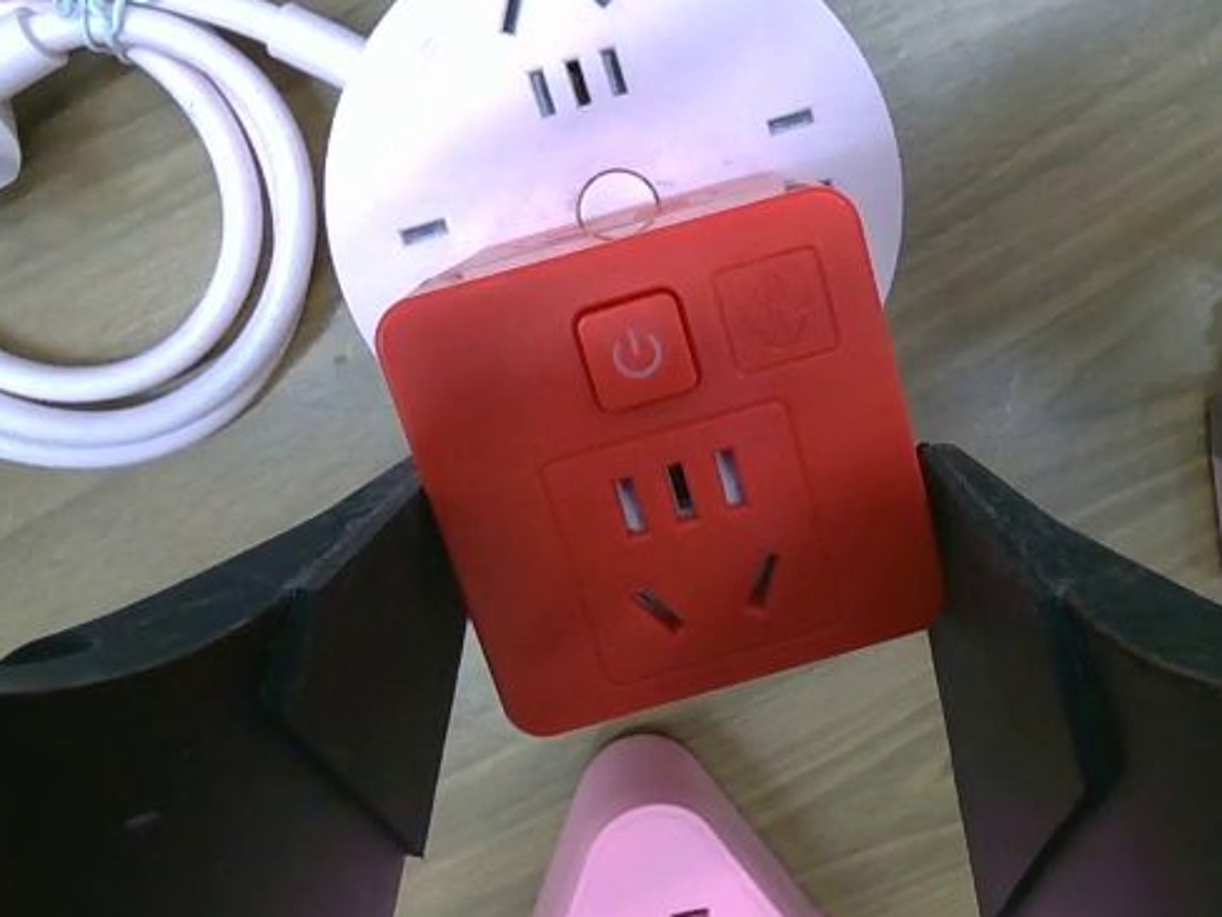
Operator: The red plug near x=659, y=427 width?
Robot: ~5.8 cm
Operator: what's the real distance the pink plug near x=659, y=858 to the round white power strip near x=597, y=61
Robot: ~15.0 cm
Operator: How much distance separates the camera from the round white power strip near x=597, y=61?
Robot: ~16.5 cm
